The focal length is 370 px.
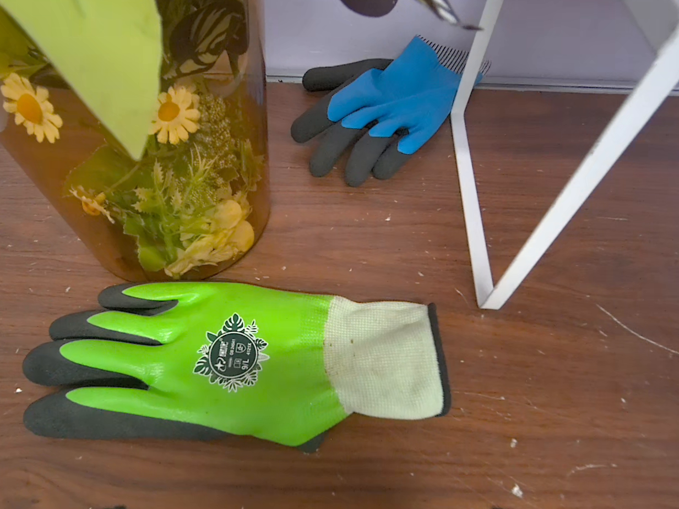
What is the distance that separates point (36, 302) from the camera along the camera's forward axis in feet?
0.758

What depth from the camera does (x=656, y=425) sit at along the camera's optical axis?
22.8cm

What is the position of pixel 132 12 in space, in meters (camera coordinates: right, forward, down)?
(-0.038, 0.069, -0.041)

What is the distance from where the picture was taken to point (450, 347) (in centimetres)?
24.2

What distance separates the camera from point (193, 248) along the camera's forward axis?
22.9 centimetres

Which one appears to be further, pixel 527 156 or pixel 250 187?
pixel 527 156

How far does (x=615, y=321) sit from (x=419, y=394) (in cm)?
15.5

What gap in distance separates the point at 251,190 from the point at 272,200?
6.1 cm

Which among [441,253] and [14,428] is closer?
[14,428]

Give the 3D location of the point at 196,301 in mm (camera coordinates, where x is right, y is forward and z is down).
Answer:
(-91, 225, 28)

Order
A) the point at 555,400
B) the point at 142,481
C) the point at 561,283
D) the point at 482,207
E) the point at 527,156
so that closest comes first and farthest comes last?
the point at 142,481 < the point at 555,400 < the point at 561,283 < the point at 482,207 < the point at 527,156

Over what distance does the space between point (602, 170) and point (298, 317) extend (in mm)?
161

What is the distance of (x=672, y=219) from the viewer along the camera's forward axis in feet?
1.064

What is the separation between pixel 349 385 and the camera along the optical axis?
7.80 inches

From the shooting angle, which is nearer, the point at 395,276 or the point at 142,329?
the point at 142,329

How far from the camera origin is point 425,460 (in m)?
0.201

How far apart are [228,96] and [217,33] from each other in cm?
2.7

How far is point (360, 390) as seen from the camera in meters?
0.196

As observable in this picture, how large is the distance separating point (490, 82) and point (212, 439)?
1.341 feet

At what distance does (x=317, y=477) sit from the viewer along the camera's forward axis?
0.189m

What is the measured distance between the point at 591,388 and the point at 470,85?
247 millimetres

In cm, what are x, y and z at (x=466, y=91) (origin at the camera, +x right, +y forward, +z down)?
(10.9, 36.0, -13.1)

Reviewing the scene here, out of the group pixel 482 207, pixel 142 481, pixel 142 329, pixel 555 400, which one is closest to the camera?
pixel 142 481
